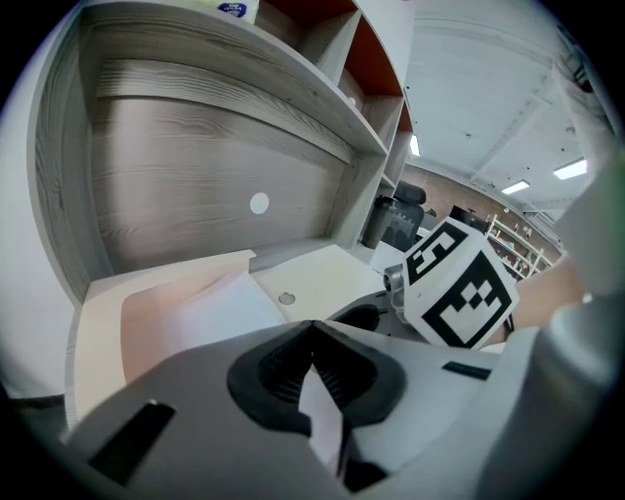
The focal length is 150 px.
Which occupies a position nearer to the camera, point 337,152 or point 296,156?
point 296,156

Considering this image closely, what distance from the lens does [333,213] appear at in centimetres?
53.4

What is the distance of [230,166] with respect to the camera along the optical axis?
0.744 ft

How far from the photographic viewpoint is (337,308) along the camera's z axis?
0.252 metres

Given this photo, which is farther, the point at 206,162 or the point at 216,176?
the point at 216,176

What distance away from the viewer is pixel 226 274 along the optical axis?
0.675ft

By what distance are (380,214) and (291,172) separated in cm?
37.5

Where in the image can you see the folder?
(157, 313)

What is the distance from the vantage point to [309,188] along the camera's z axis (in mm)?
401

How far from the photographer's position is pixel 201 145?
172 millimetres

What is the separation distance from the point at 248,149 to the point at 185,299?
272 mm

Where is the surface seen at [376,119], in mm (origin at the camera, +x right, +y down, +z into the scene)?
(204, -413, 356)

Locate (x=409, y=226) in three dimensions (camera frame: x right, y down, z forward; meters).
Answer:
(0.819, -0.197, 1.103)

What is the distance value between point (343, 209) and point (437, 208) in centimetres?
511.6

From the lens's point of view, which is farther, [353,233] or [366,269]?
[353,233]

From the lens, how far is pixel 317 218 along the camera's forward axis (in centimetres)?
50.0

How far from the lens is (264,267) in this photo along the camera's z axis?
299 mm

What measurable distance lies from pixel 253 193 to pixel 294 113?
0.188 meters
